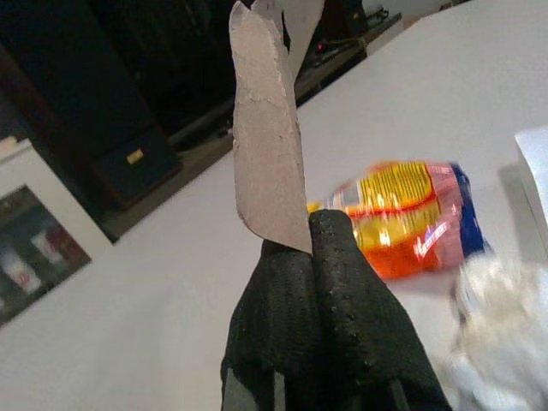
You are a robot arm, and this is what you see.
Nearer to camera: the spot at pixel (537, 393), or the cardboard strip at (266, 145)?
The cardboard strip at (266, 145) is closer to the camera.
Depth-wise, which is further back, the spot at pixel (475, 258) or the spot at pixel (263, 18)?
The spot at pixel (475, 258) is more distant.
Which is the closer of the two, the spot at pixel (369, 199) or the spot at pixel (271, 270)?
The spot at pixel (271, 270) is in front.
Depth to the spot at pixel (56, 202), please.
It's roughly 822 mm from the lens.
